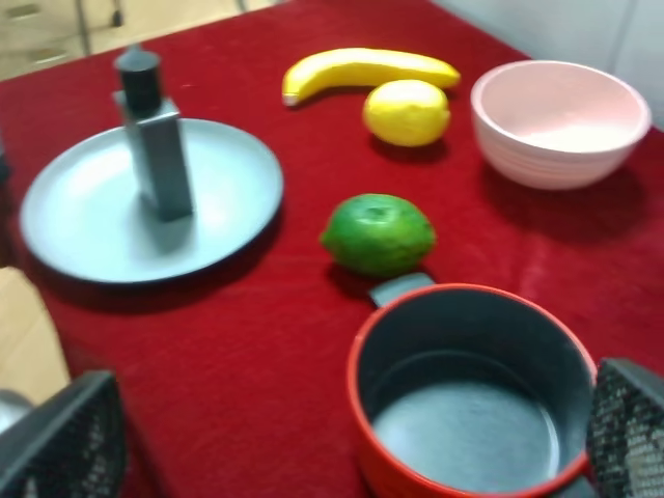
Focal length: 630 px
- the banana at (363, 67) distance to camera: 0.708 m
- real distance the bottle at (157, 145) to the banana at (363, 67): 0.303 m
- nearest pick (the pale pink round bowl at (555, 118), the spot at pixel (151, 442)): the spot at pixel (151, 442)
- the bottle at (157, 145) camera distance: 0.489 m
